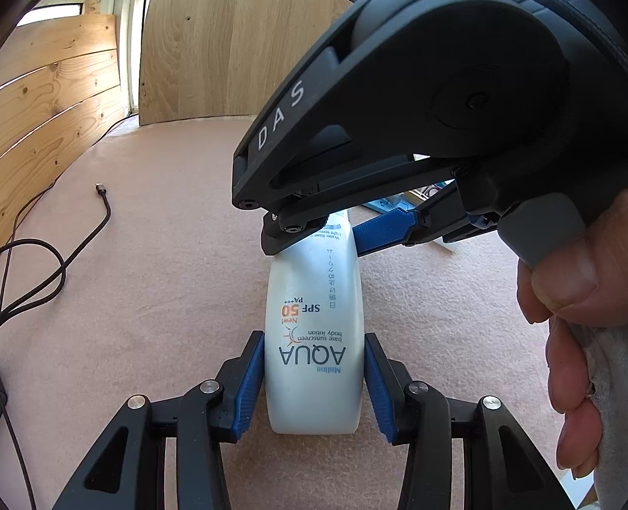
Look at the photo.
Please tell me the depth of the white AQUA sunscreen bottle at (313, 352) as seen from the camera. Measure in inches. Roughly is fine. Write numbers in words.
Four inches
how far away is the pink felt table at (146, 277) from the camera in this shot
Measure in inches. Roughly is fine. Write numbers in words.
Six inches
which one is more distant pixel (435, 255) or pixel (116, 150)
Pixel (116, 150)
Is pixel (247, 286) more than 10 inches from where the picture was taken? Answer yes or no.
No
